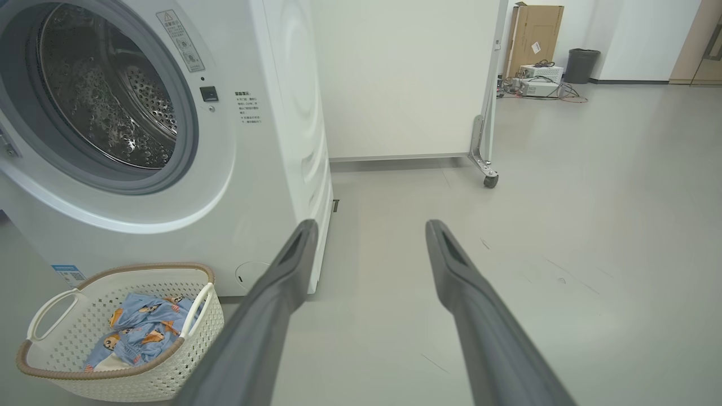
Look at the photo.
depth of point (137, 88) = 27.5in.
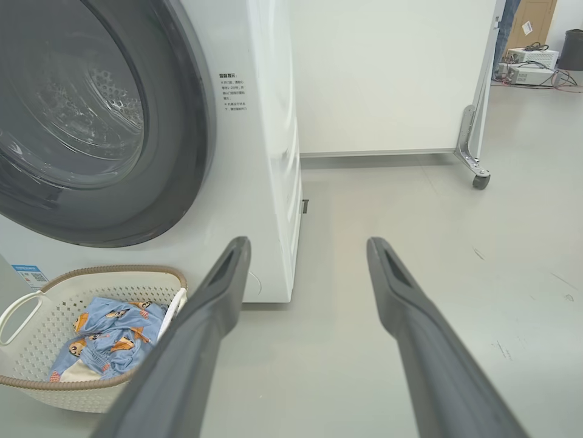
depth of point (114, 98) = 17.5in.
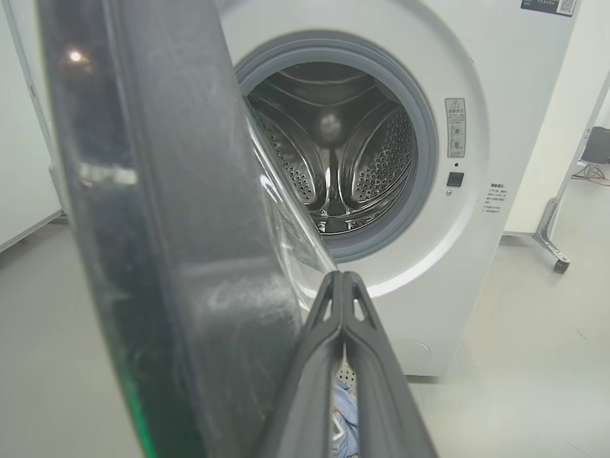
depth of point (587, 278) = 40.4in.
